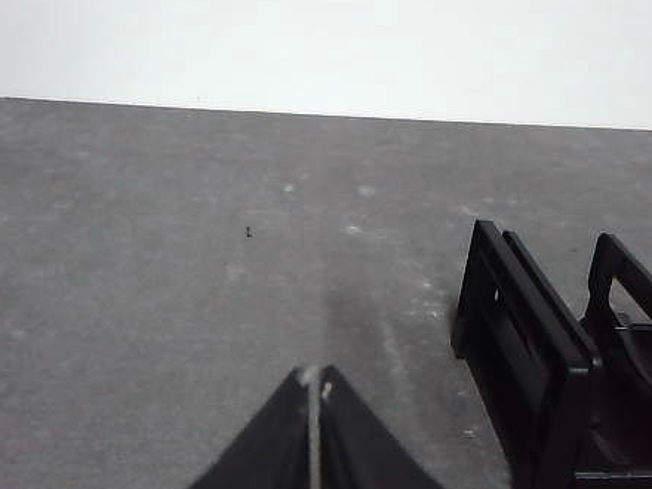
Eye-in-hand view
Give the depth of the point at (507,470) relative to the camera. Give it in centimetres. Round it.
Approximately 30 centimetres.
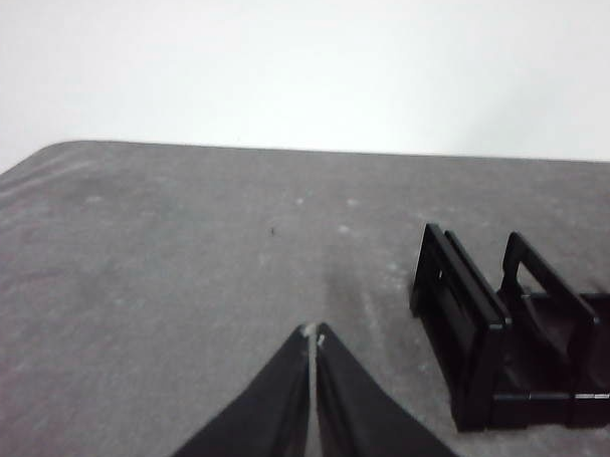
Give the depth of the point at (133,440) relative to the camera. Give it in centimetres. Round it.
Approximately 26 centimetres.
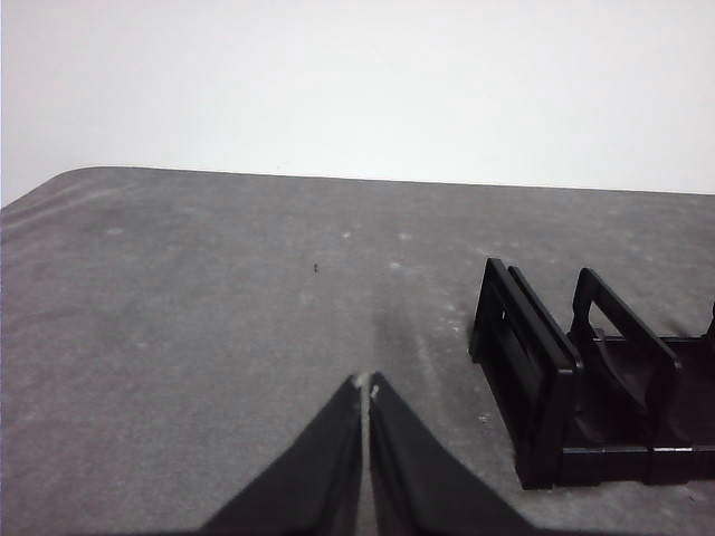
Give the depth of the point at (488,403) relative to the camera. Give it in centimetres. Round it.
Approximately 33 centimetres.
